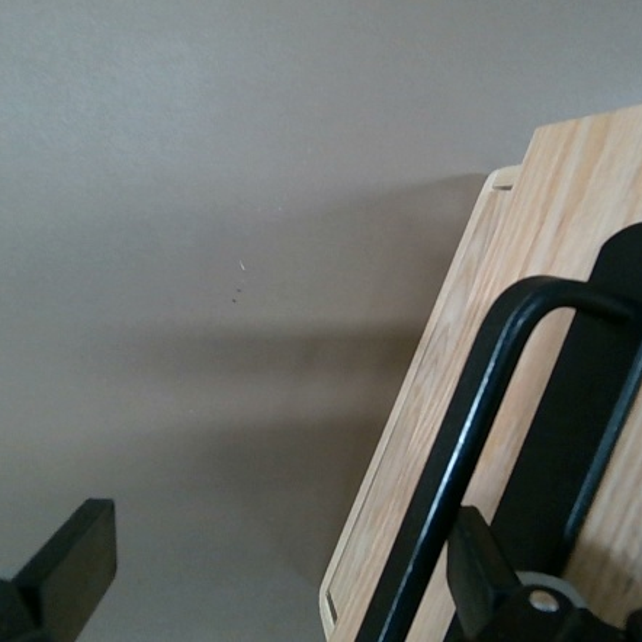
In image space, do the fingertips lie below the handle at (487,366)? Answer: yes
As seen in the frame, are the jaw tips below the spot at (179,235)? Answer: yes
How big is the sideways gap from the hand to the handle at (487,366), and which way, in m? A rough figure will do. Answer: 0.05 metres right
